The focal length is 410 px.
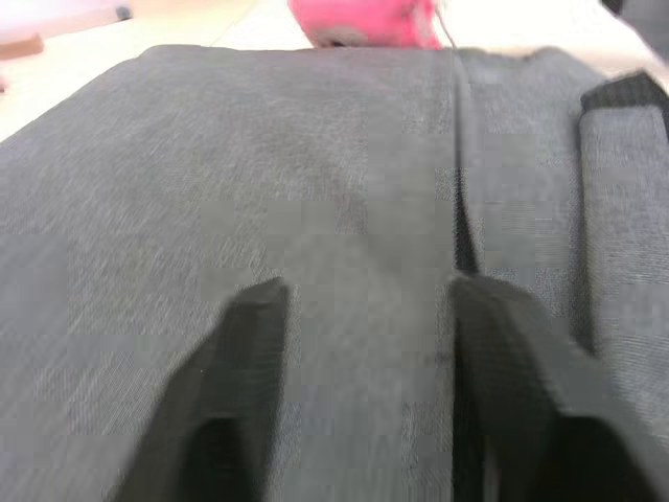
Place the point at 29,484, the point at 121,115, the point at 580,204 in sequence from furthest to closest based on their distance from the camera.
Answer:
the point at 121,115 → the point at 580,204 → the point at 29,484

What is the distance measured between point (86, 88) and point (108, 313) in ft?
0.523

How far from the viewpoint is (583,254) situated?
106 mm

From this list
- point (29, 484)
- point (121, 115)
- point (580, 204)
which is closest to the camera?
point (29, 484)

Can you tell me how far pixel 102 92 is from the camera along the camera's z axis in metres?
0.205

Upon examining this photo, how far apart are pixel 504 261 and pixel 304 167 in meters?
0.074

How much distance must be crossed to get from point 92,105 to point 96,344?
14.4 centimetres

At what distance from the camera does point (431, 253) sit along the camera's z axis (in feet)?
0.370

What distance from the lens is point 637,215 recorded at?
0.352 ft

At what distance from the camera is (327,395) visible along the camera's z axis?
89 mm

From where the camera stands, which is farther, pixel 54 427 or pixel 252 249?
pixel 252 249

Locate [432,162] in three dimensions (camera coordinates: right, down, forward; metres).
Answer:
(0.033, -0.029, 0.138)

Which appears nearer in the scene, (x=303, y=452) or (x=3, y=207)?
(x=303, y=452)

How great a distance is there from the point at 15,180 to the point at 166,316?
0.101 m

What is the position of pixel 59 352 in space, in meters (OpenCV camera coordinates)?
(-0.069, 0.026, 0.101)

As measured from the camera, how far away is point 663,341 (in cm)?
7.8

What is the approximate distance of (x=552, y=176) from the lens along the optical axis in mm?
127

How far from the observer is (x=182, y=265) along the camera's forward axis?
0.389ft

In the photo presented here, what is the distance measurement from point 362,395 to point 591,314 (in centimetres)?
5.5

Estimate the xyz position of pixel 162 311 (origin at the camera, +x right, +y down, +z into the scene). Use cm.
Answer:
(-4.5, 1.6, 10.7)

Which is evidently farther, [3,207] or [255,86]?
[255,86]

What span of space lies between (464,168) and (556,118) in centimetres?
5.0

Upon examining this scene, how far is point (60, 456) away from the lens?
0.271 ft
